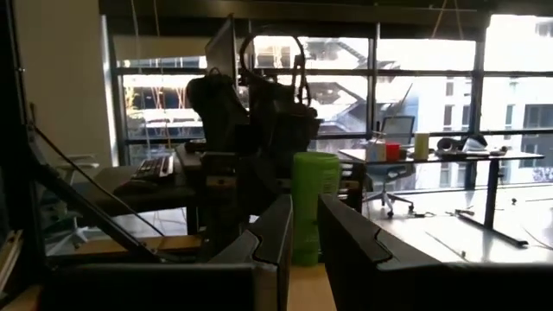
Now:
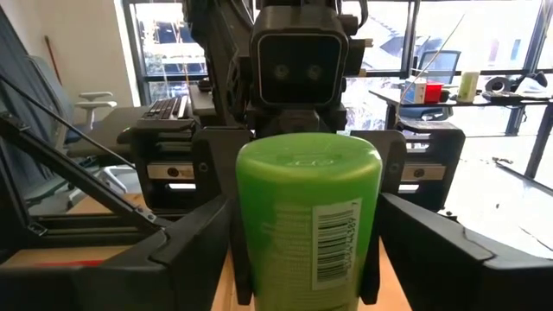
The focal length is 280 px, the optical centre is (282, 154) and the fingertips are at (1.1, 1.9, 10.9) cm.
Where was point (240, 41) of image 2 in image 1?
[237, 115]
